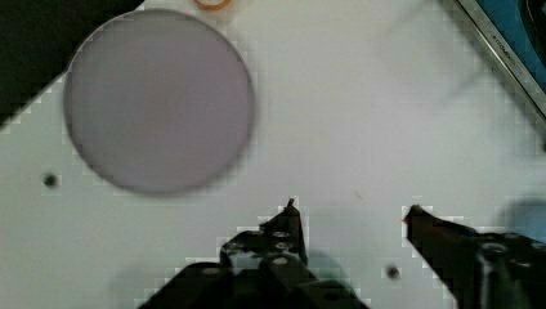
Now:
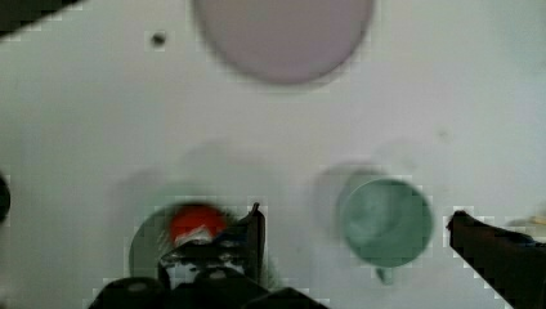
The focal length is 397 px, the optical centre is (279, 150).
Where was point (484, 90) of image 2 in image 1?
out of view
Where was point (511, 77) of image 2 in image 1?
out of view
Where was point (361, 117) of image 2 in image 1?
out of view
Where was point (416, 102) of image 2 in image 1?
out of view
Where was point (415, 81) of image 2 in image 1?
out of view
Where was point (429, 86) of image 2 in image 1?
out of view
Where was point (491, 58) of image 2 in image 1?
out of view
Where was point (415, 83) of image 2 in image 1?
out of view
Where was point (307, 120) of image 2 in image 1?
out of view
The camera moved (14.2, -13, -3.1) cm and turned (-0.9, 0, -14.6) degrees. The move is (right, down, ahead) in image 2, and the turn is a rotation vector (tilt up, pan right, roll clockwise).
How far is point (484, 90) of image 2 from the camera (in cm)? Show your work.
In image 1: out of view, so can't triangulate
Estimated depth ≈ 56.6 cm
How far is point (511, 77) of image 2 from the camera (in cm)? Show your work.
In image 1: out of view, so can't triangulate
Estimated depth ≈ 56.6 cm
